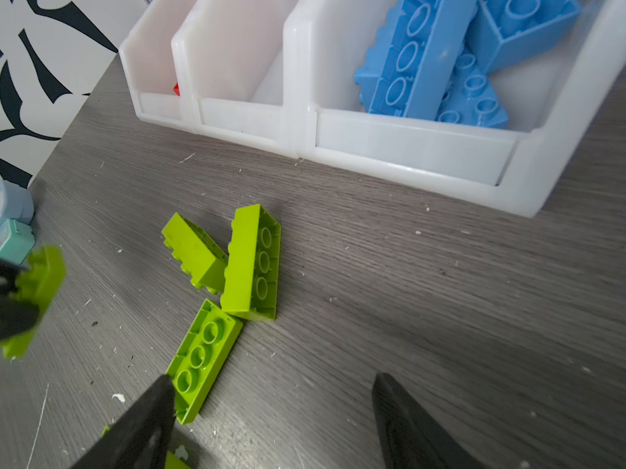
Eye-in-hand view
- If the photo were rotated a quarter turn clockwise, would the lime green lego near (196, 364) end up nearer the top or bottom?
- Top
- From the camera's viewpoint, would 'go right of the green brick near (196, 251)' be a good hint for finding the small blue brick near (470, 106)?
- Yes
- To slide the small blue brick near (470, 106) until it touches the green brick near (196, 251), which way, right or left, must the small blue brick near (470, 106) be pushed as seen in the image?
- Left
- If this photo were flipped vertically, which side would the lime green lego near (196, 364) be on, right or left?
- Left
- Once the picture is rotated 180 degrees, which would have the larger top-origin y pixel value, the small blue brick near (470, 106) or the lime green lego near (196, 364)?
- The small blue brick
